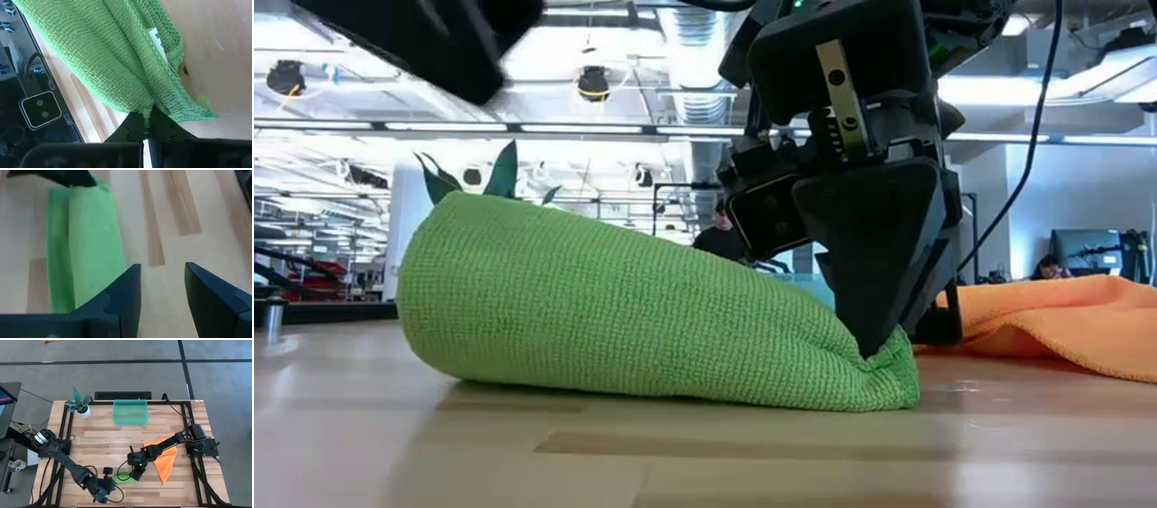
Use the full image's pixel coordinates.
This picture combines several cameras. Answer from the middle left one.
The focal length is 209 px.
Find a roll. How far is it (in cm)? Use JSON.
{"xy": [85, 247], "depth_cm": 19.1}
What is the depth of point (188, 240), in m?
0.21
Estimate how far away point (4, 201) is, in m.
0.24
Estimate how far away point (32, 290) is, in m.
0.20
